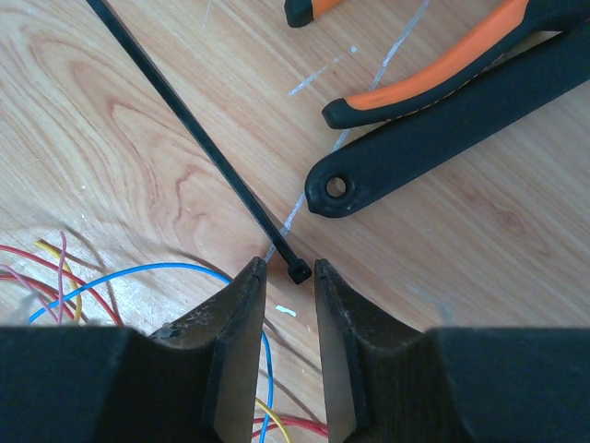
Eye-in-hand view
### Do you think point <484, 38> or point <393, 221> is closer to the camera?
point <484, 38>

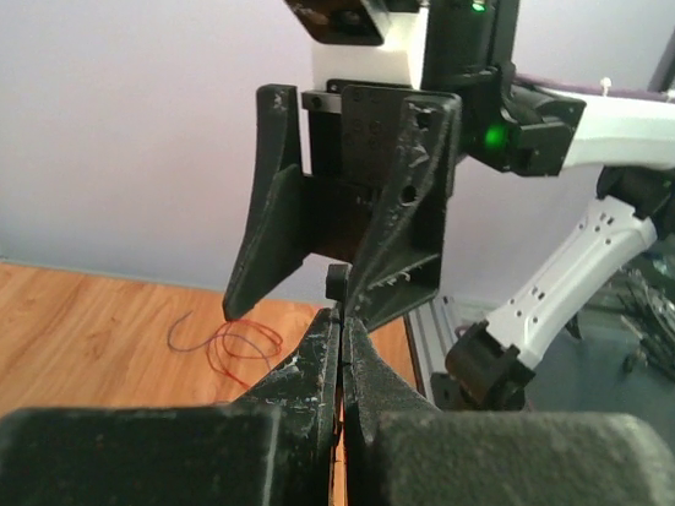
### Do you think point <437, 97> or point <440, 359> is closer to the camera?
point <437, 97>

